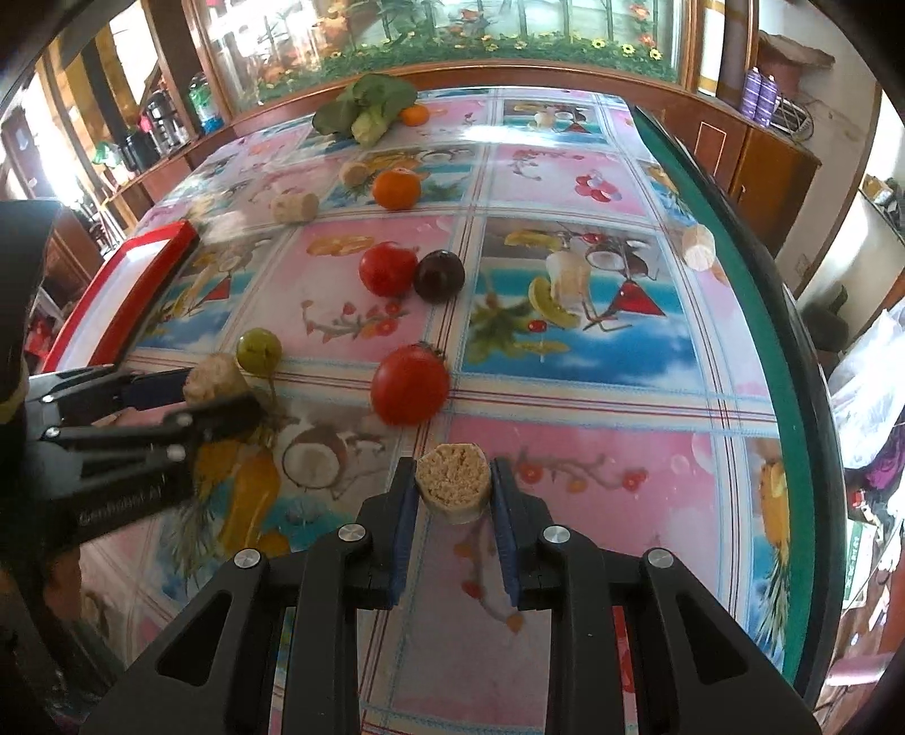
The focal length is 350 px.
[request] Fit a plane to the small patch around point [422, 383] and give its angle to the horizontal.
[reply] approximately 39°
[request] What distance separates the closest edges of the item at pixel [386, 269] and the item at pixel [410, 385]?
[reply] approximately 54 mm
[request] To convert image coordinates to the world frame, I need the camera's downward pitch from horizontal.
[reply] approximately 57°
